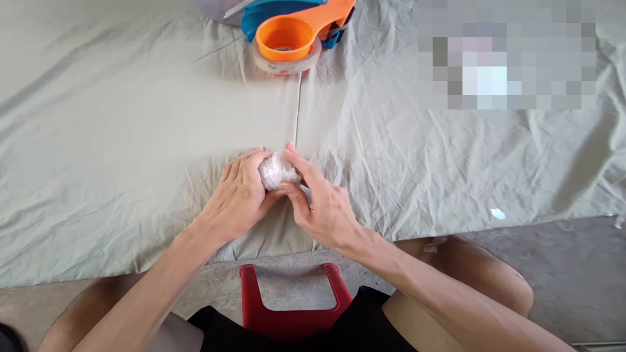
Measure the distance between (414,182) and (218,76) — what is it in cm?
37.4

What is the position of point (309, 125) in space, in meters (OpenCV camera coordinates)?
(-0.006, -0.103, 0.284)

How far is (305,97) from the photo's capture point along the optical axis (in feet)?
0.94

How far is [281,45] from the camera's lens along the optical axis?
0.27 m

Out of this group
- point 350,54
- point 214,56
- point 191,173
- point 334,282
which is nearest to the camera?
point 191,173

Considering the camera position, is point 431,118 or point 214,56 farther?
point 431,118

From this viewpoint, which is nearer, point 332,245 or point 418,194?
point 332,245

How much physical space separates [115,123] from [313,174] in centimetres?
31.2

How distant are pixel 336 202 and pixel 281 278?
0.74m

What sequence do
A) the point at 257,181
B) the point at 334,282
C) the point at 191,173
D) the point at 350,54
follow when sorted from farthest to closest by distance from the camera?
the point at 334,282
the point at 350,54
the point at 191,173
the point at 257,181

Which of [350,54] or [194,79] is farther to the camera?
[350,54]

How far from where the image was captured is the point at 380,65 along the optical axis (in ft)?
1.07

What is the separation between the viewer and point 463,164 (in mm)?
348

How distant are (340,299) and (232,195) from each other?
61.0cm

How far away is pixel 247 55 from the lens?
26.7 centimetres

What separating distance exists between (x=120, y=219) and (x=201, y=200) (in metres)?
0.12

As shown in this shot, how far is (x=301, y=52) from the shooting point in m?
0.24

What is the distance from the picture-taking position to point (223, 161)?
0.803 feet

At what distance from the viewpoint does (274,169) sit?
0.676ft

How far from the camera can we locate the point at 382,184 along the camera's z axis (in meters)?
0.31

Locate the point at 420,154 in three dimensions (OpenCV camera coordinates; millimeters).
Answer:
(157, -45, 329)

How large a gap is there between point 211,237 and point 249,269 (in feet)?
2.08

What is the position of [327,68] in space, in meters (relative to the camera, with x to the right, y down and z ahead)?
(0.022, -0.231, 0.302)
